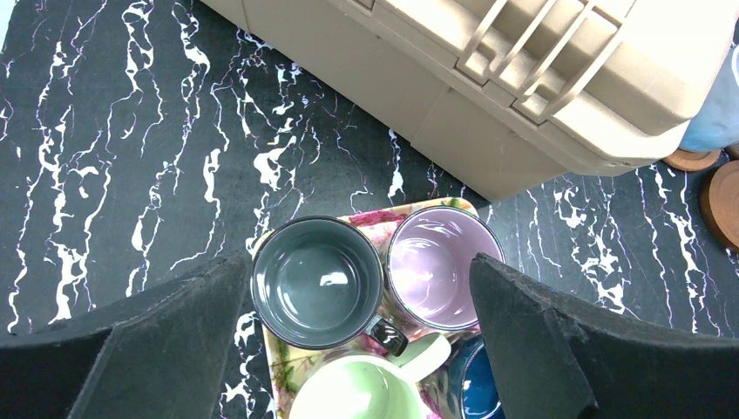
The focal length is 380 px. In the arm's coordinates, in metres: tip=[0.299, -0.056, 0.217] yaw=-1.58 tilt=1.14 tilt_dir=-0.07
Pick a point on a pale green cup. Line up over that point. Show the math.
Pale green cup: pixel (360, 384)
Spot straight below the gripper: (330, 287)
Gap right in the image ≈ 0.022 m
Gap up in the image ≈ -0.071 m
Image right, in the arm's axes = (cos(yaw), sin(yaw)) = (cos(-1.58), sin(-1.58)) = (-0.009, -1.000)
Image up, in the arm's axes = (-sin(yaw), cos(yaw)) = (1.000, -0.009)
Move = gap right × image right + gap up × image up = 0.022 × (-0.009, -1.000) + (-0.071) × (1.000, -0.009) = (-0.071, -0.021) m
New position = tip + move = (0.299, -0.056) + (-0.071, -0.021) = (0.228, -0.077) m
Distance to move = √((-0.071)² + (-0.021)²) = 0.074 m
Lined up before moving (within 0.02 m)? 0.074 ≥ 0.02, so no
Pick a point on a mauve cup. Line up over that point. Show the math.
Mauve cup: pixel (439, 237)
Spot straight below the gripper: (330, 287)
Gap right in the image ≈ 0.088 m
Gap up in the image ≈ 0.040 m
Image right, in the arm's axes = (cos(yaw), sin(yaw)) = (cos(-1.58), sin(-1.58)) = (-0.009, -1.000)
Image up, in the arm's axes = (-sin(yaw), cos(yaw)) = (1.000, -0.009)
Move = gap right × image right + gap up × image up = 0.088 × (-0.009, -1.000) + 0.040 × (1.000, -0.009) = (0.039, -0.088) m
New position = tip + move = (0.299, -0.056) + (0.039, -0.088) = (0.338, -0.144) m
Distance to move = √(0.039² + (-0.088)²) = 0.096 m
Lined up before moving (within 0.02 m)? 0.096 ≥ 0.02, so no
